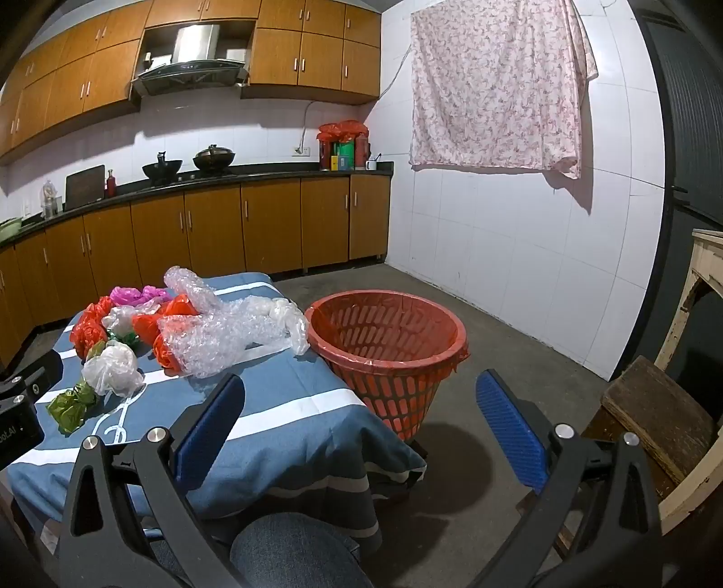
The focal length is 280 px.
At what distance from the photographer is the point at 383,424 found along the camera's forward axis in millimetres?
317

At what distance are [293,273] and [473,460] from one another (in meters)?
1.742

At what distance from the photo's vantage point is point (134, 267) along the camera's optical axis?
1335 mm

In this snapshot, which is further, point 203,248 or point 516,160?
point 203,248

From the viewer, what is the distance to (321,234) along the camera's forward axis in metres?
1.974

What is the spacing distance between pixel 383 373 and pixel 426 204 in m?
1.695

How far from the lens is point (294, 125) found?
2.039m

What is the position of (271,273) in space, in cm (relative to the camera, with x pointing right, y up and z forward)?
(-64.8, 14.6, 194.1)

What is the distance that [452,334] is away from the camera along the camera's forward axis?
476 mm

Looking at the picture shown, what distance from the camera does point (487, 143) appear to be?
4.148 ft

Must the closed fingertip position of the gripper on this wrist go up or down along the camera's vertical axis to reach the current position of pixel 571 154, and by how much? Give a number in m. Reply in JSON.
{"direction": "up", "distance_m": 0.631}

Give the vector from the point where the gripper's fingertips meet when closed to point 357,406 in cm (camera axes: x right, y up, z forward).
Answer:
(-0.6, -9.0, 16.8)

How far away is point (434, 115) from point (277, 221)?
1276mm

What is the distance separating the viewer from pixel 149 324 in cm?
33.0

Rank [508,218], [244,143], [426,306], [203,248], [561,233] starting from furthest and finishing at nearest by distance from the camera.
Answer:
[244,143] → [203,248] → [508,218] → [561,233] → [426,306]

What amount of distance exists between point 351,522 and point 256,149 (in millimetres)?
2406

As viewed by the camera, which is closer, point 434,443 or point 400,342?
point 400,342

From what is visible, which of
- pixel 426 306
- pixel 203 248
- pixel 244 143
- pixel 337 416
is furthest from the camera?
pixel 244 143

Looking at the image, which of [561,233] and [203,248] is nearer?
[561,233]

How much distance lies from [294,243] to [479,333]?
52.48 inches

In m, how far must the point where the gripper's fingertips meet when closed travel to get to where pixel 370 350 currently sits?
0.501

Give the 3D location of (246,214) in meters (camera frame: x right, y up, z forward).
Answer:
(-0.740, 0.512, 1.643)

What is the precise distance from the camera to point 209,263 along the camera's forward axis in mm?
1620

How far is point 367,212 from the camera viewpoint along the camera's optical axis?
82.67 inches

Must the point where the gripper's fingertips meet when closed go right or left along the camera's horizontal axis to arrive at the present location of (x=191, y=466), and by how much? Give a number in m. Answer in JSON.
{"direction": "left", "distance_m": 0.052}

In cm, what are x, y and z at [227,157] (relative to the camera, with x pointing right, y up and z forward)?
(-92.0, 94.1, 159.5)

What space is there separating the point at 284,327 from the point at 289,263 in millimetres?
1611
